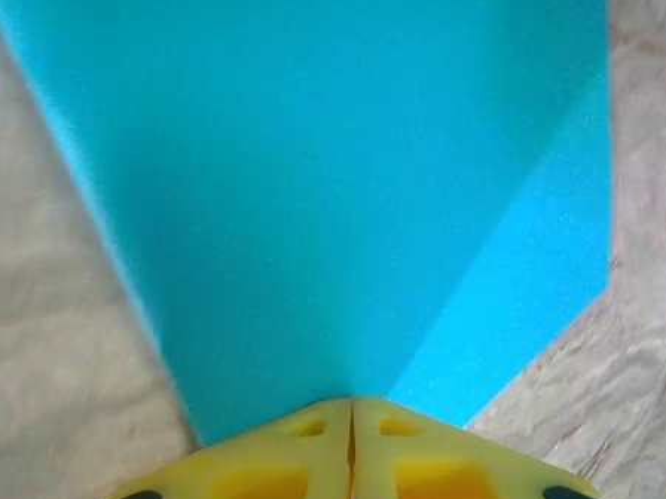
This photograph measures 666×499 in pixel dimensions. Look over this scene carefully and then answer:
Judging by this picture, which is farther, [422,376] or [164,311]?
[422,376]

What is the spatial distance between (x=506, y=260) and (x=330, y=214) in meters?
0.046

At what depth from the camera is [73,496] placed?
0.227 ft

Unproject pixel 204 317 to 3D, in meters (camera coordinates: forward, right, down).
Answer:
(0.072, -0.016, 0.008)

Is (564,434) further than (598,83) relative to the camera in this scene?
Yes

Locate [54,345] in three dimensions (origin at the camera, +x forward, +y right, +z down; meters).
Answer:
(0.062, -0.029, 0.010)

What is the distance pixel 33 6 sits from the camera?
50 millimetres

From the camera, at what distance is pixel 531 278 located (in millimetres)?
119

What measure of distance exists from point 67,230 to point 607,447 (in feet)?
0.572

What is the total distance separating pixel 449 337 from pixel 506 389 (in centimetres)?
3.0

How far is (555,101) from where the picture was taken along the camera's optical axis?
10.5cm

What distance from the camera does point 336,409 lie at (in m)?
0.085

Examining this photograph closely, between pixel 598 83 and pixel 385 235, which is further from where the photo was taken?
pixel 598 83

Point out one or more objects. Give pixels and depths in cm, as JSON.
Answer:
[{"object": "paper", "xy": [302, 122], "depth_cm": 7.2}]

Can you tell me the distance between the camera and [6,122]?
52 millimetres

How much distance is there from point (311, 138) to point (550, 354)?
90 mm

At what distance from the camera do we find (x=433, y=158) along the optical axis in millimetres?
89

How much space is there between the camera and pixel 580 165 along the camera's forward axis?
11.8cm
